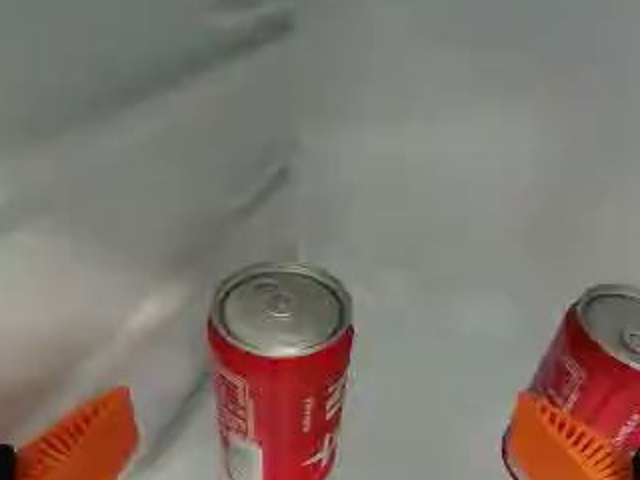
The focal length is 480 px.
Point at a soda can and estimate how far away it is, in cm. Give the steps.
Location: (281, 399)
Edge pixels: (213, 383), (345, 383)
Span in the image = 345 − 213 = 132 px
True span ≈ 5.1 cm
Depth = focal length × true span ÷ span in the image = 480 × 5.1 ÷ 132 = 18.5 cm
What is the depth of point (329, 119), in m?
0.32
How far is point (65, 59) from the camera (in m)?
0.13
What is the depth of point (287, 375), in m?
0.17
